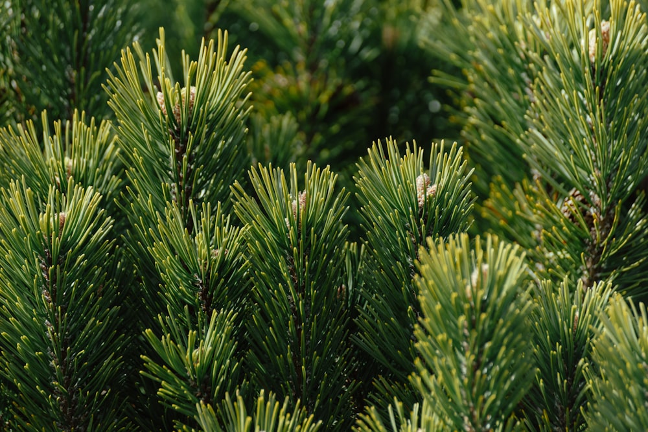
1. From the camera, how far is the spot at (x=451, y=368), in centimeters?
54.3 centimeters
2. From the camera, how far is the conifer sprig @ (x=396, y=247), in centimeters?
62.1 centimeters
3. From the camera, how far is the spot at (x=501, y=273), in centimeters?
53.4 centimeters
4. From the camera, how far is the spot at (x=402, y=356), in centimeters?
60.8 centimeters
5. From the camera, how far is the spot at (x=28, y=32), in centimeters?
77.2 centimeters
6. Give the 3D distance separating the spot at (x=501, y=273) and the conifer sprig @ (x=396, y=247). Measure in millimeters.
100 millimeters
